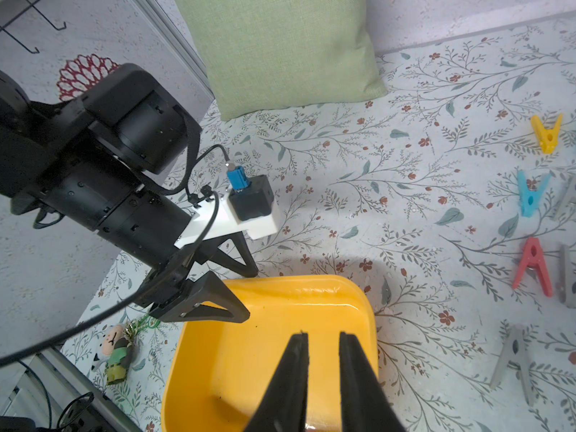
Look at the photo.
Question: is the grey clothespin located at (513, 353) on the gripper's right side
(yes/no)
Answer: yes

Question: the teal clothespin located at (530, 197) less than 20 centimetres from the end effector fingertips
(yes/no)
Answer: no

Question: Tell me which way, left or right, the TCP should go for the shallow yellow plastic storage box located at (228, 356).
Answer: left

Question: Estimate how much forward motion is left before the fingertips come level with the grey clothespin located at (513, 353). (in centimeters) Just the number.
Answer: 8.6

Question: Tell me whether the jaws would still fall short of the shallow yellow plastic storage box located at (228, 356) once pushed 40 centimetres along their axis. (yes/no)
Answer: no

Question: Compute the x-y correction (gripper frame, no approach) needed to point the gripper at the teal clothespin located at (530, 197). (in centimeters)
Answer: right 23.6; down 2.2

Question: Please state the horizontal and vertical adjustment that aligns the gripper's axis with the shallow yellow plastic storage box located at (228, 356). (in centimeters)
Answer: left 13.1; down 22.6

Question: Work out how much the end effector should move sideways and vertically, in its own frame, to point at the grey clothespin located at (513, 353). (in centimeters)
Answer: right 17.8; down 12.4

